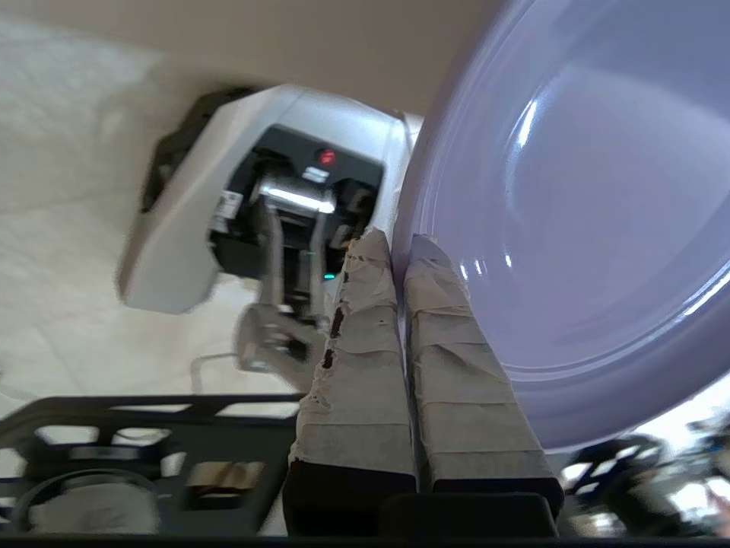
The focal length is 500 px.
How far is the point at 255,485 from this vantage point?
1.396 feet

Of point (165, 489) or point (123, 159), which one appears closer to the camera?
point (165, 489)

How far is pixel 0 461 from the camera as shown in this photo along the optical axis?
32.6cm

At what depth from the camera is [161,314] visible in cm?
134.8

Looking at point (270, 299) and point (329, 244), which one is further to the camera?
point (329, 244)

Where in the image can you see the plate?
(611, 189)

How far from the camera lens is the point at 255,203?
102.0 cm

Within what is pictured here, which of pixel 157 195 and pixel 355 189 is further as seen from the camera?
pixel 355 189

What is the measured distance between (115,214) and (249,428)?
936 mm

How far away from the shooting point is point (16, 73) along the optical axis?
919 mm

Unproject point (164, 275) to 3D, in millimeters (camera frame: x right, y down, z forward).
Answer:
(-409, 2, 999)

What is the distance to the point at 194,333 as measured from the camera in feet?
4.652

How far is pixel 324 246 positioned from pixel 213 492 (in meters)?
0.698

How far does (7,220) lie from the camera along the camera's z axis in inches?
42.25

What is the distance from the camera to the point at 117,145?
1.053 m

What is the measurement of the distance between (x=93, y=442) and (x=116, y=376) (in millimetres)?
1223

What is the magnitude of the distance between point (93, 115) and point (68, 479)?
89.9 centimetres

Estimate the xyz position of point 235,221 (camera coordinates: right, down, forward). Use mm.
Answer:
(-307, -124, 1165)
